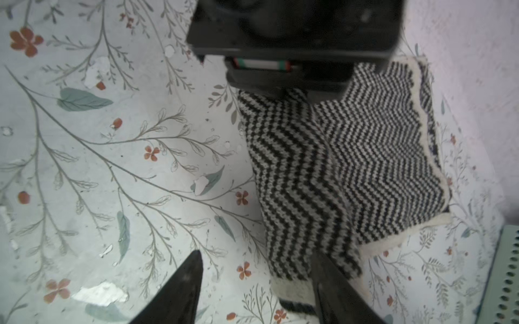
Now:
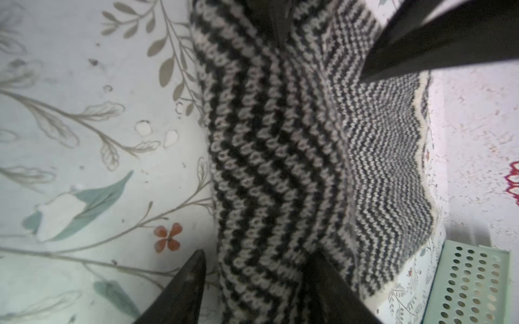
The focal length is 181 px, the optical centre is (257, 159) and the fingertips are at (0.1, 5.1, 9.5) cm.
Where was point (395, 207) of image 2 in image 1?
[394, 181]
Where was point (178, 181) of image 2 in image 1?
[244, 169]
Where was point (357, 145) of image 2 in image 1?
[353, 138]
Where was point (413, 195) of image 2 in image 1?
[418, 172]
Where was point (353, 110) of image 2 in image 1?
[345, 116]
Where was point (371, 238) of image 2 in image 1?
[372, 201]
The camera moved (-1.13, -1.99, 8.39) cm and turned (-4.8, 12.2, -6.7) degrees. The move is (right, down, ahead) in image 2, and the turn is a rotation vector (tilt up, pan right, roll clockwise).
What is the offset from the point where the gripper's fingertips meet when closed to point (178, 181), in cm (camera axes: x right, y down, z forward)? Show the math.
Match in image 1: (244, 169)
Lens distortion: small
With the camera's turn undone = (244, 169) rotated by (4.8, -12.2, 6.7) degrees = (204, 150)
Shift in y = 150 - 181 = -31 px
Pixels from centre = 150 - 159 = -9 px
Depth = (focal length * move down - pixels from centre * move ahead) / shift = (181 * (-1.99) - (-9) * 8.39) / (-31) = (-360.19 - (-75.51)) / (-31) = -284.68 / (-31) = 9.2 cm
Right of the camera = (x - centre x) * depth / focal length = (178 - 257) * 9.2 / 181 = -4.0 cm
Down from the camera = (y - centre y) * depth / focal length = (181 - 159) * 9.2 / 181 = 1.1 cm
From the fingertips = (right, down, depth) - fingertips = (-4.0, 1.1, 9.2) - (0.1, 5.1, 9.5) = (-4.1, -4.0, -0.3) cm
Between the fingers? no
